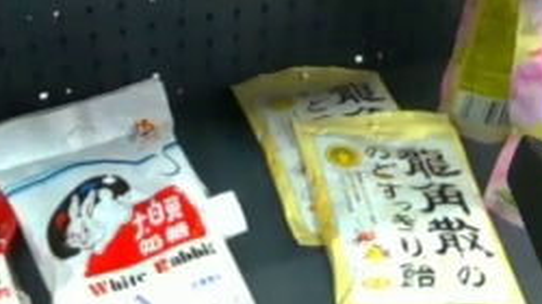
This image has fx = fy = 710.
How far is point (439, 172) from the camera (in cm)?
54.8
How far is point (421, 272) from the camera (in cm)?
48.3
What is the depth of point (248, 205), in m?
0.552
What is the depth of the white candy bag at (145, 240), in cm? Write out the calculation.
Real span ≈ 14.8 cm
Edges: (41, 277), (240, 208)
Span in the image = √((240 − 41)² + (277 − 208)²) = 211 px
Depth = focal length × real span / span in the image = 710 × 14.8 / 211 = 49.8 cm
